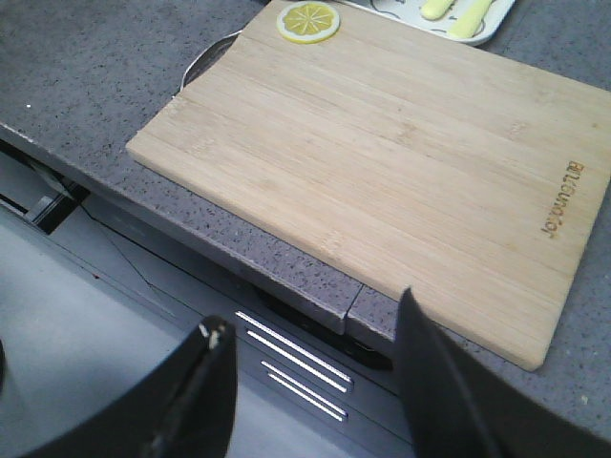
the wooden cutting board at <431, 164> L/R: right
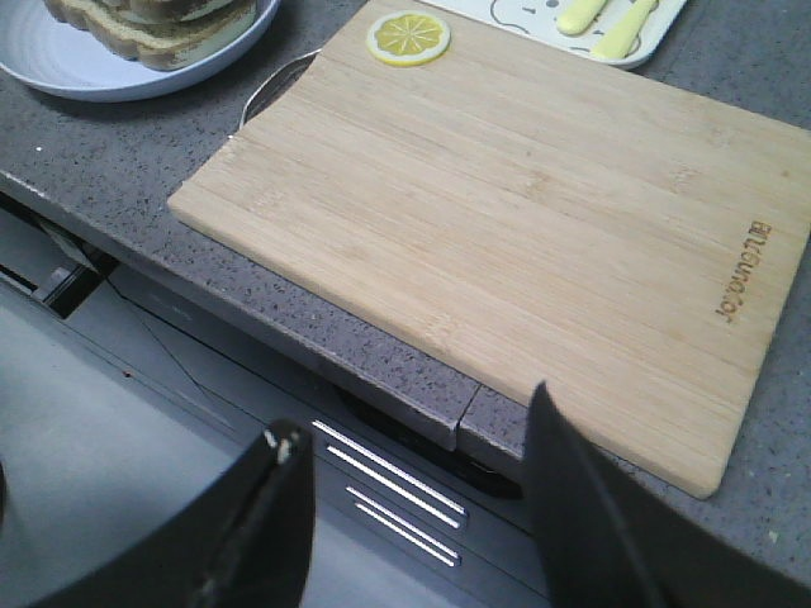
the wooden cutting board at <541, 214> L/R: right
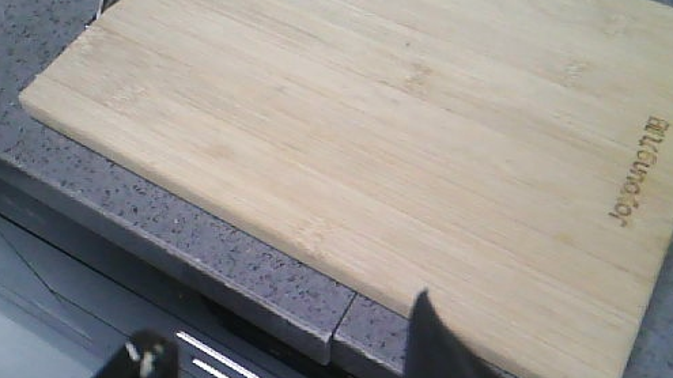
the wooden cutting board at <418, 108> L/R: right
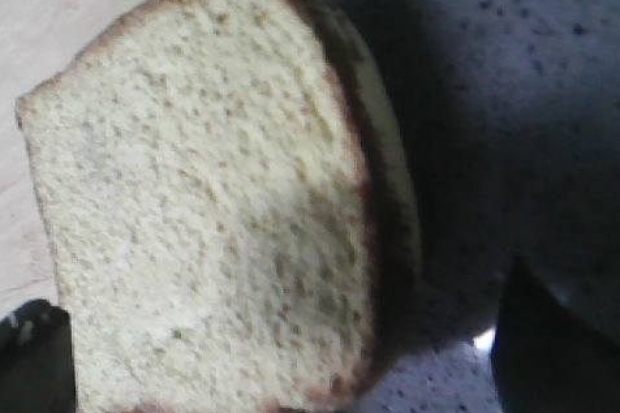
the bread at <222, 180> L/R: left
